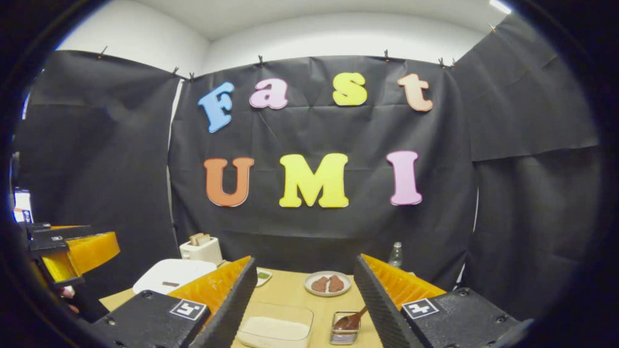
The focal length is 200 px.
Give the depth of the spot at pixel (389, 263) relative to the camera. (Unit: mm)

around 676 mm

From the camera's point of view, is the spot at pixel (355, 120) more than 700 mm away?

yes

How far does the spot at pixel (371, 253) sit from the spot at pixel (355, 120)? (Unit: mm)

around 801 mm

What's the distance to the spot at pixel (411, 251) from the camera position? (Unit: mm)

around 849 mm

Tell me how far into the scene the spot at pixel (438, 123) sits, measured from the camera. (Unit: mm)

around 924 mm

How far off is the spot at pixel (427, 245) from whoever took this picture? (Unit: mm)

around 839 mm

What depth would a depth sensor at the camera report for the spot at pixel (329, 163)? (Unit: mm)

around 1018 mm

How far away does the spot at pixel (371, 253) sit from the point where this was shot? (Unit: mm)

around 883 mm

